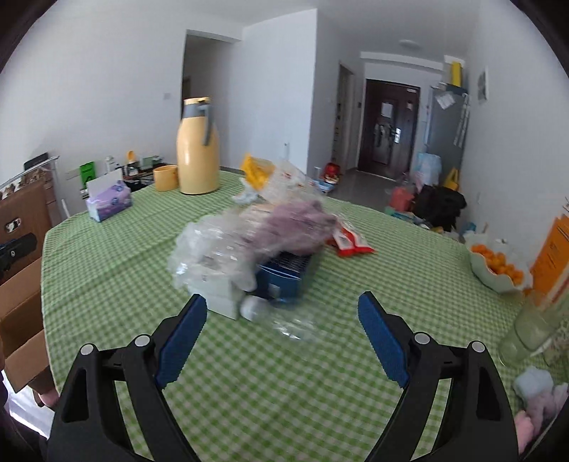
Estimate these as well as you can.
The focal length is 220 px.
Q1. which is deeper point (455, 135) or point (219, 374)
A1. point (455, 135)

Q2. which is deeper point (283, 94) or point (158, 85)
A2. point (283, 94)

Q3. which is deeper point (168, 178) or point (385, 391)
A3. point (168, 178)

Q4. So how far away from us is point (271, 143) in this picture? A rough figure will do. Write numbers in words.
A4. three hundred three centimetres

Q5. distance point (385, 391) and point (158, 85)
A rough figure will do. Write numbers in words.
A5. three hundred twenty centimetres

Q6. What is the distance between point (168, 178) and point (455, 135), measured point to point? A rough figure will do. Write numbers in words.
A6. three hundred two centimetres

